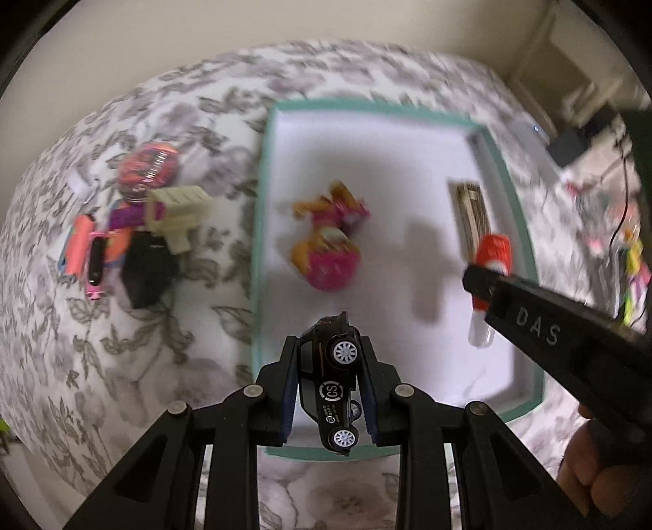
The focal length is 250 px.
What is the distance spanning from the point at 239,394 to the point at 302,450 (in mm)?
102

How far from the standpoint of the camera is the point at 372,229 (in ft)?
0.63

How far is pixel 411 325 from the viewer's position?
6.97 inches

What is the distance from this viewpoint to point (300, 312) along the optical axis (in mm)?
178

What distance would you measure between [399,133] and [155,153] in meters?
0.24

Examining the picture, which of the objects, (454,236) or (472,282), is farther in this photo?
(454,236)

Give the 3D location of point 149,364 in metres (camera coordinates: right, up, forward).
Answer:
(-0.149, -0.072, 0.166)

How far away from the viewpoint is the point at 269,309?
0.18 m

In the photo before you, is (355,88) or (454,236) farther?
(355,88)

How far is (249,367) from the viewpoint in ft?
0.56

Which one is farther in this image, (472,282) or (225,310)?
(225,310)

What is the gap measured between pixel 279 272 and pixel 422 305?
0.364 feet

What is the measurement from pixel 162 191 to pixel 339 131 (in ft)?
0.56

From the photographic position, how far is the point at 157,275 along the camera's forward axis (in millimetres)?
148

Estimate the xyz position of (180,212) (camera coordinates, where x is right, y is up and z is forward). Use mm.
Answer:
(-105, 49, 156)

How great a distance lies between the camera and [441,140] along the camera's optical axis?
21.9cm

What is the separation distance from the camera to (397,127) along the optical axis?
0.720 feet

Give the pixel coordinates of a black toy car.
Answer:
[331,383]
